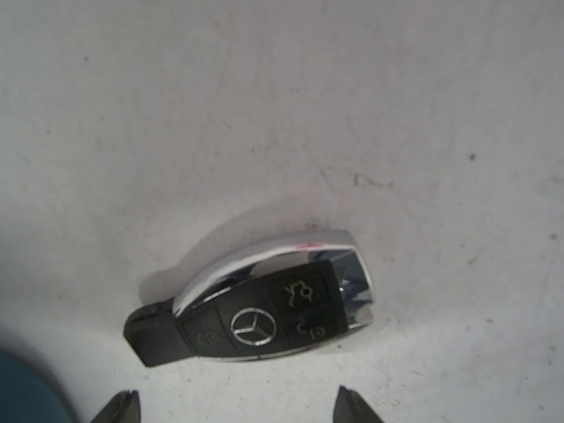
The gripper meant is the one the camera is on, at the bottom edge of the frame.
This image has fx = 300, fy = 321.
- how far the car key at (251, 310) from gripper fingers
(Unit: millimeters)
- Estimated at 32 mm.
